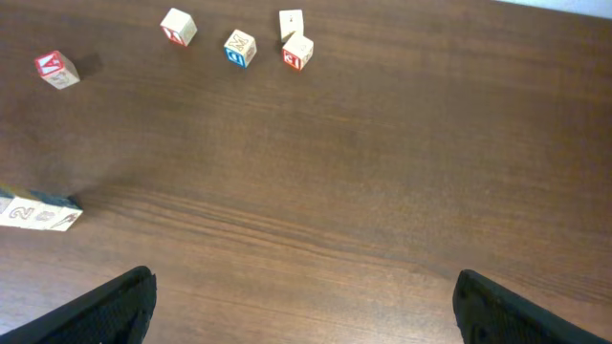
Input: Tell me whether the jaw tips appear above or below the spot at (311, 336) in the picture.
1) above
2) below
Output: 1
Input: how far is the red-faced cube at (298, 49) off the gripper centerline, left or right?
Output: left: 0.8 centimeters
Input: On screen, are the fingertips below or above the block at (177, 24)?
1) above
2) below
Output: 2
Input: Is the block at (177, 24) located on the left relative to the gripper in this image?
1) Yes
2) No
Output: 1
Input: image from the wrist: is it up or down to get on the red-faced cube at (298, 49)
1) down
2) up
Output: 2
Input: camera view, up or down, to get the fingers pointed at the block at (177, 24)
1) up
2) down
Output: 1
